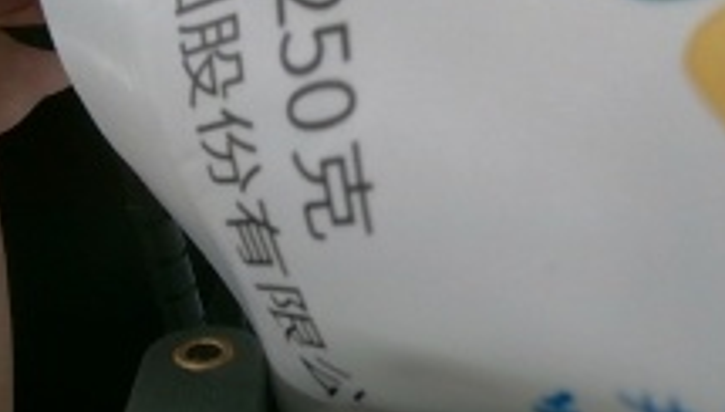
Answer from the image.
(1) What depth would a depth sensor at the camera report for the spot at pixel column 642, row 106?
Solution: 4.5 cm
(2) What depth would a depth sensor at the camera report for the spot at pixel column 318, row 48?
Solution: 5.4 cm
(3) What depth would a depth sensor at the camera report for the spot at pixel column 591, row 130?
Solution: 4.7 cm
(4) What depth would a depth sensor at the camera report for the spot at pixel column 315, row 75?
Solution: 5.4 cm
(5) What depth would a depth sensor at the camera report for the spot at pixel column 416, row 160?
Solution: 5.3 cm
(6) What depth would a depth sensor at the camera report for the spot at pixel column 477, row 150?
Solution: 5.1 cm
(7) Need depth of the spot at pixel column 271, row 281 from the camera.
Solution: 6.5 cm
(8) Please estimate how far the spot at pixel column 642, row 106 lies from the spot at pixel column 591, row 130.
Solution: 0.3 cm
